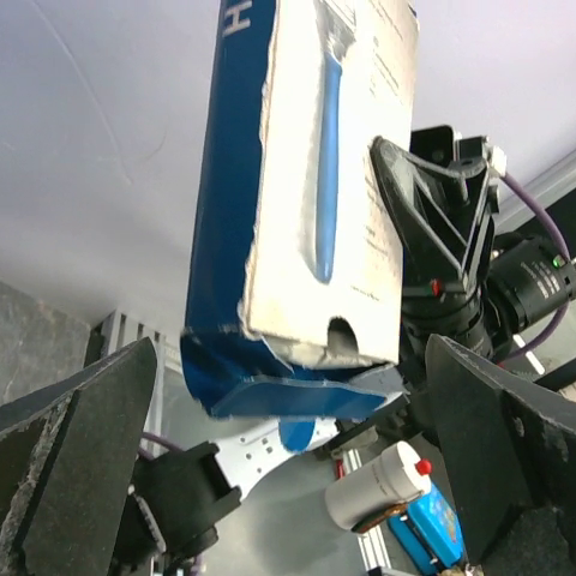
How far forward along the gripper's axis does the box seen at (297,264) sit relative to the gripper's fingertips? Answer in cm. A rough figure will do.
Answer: 2 cm
